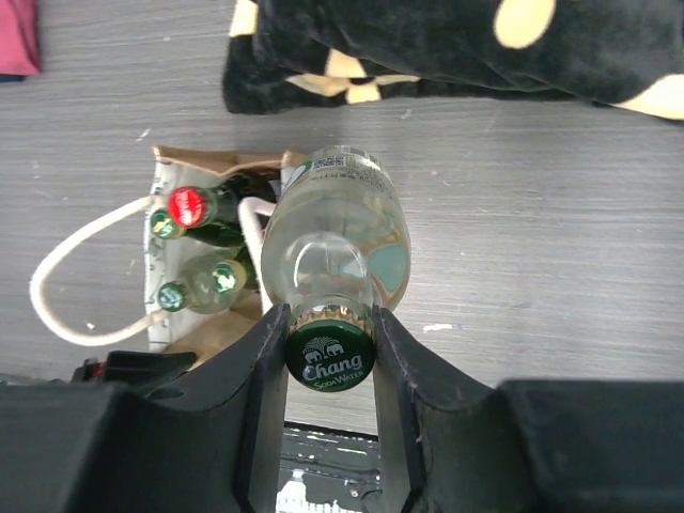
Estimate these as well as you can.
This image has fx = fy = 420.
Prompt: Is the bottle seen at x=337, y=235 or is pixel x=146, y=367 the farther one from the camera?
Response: Pixel x=146, y=367 is farther.

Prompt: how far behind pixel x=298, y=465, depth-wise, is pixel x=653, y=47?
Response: 10.9 inches.

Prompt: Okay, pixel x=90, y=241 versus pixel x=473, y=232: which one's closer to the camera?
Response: Pixel x=473, y=232, by the look of it.

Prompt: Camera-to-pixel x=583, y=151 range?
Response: I'd say 17.0 inches.

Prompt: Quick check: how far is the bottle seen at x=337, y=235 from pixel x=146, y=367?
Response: Approximately 12.7 inches.

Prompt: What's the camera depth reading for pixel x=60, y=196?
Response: Depth: 23.5 inches.

